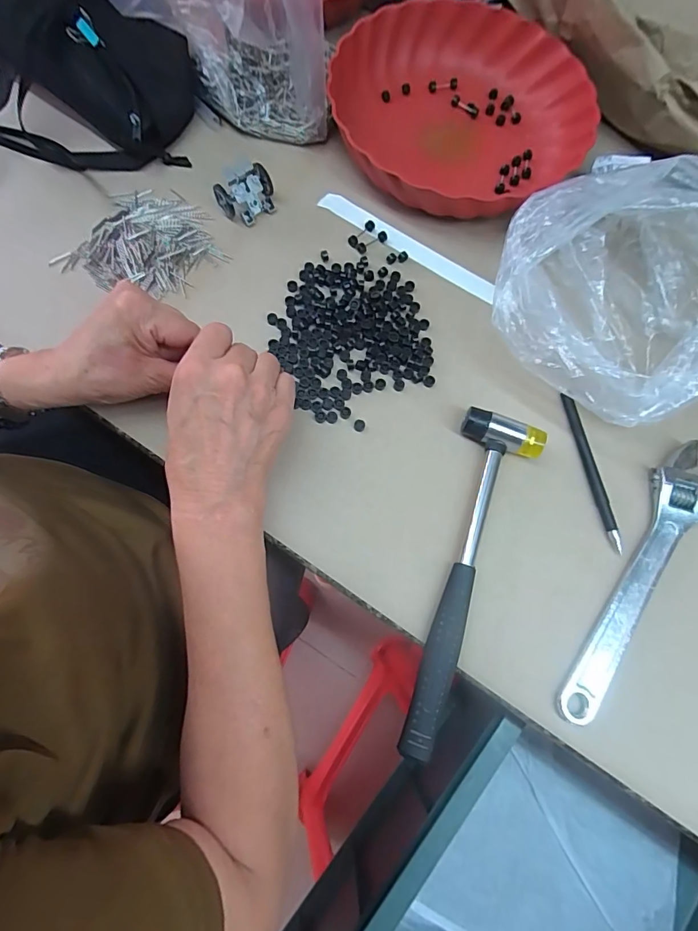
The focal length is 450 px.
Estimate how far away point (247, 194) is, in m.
0.39
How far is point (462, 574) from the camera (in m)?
0.32
